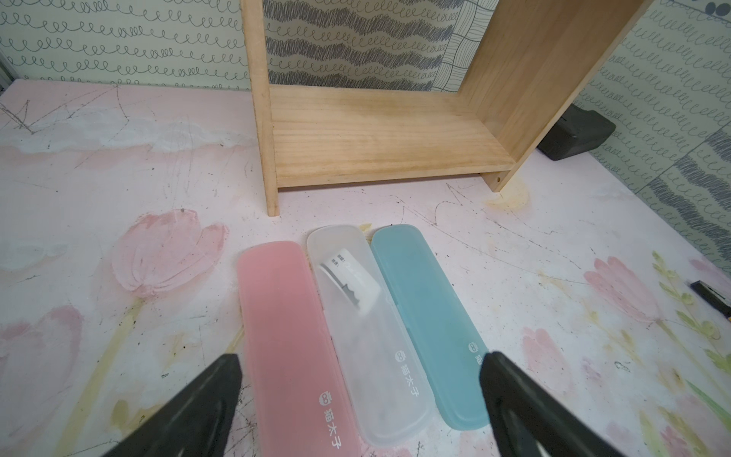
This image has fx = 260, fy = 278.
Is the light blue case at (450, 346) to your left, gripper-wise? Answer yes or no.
No.
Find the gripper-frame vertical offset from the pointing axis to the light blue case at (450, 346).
Down: 14.1 cm.
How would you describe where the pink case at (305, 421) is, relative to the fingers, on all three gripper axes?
Left: 4.5 cm, then down: 14.5 cm, then forward: 5.7 cm.
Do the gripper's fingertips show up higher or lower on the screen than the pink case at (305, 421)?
Higher.
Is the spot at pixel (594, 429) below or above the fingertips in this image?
Below.
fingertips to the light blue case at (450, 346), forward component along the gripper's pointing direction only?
12.1 cm.
